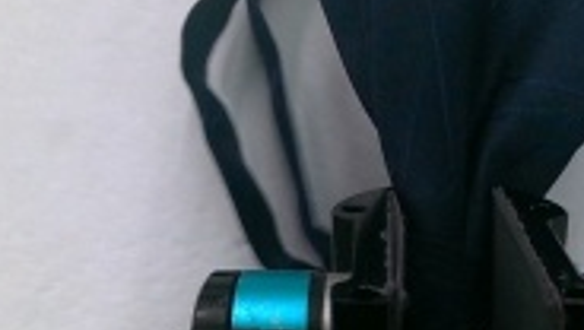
real distance the point at (341,293) to the point at (391,299): 6 mm
the point at (433,77) camera distance: 103 mm
the point at (325,233) vs the point at (106,46) closest: The point at (325,233)
the point at (341,293) depth: 80 mm
depth of the point at (391,299): 78 mm
camera range to the point at (195,287): 140 mm
depth reading for the point at (163,176): 147 mm
